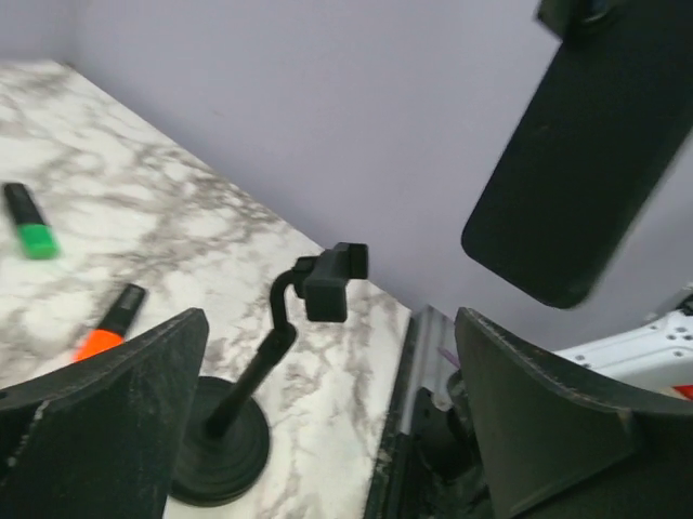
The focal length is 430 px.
The approach depth from the fingertips to the black round-based stand near (x=218, y=469) is about 1 centimetre.
The orange marker near (x=109, y=334) lies roughly 30 centimetres from the fingertips.
The lateral shift required before the jaws line up with the black round-based stand near (x=218, y=469) is 10 centimetres left.
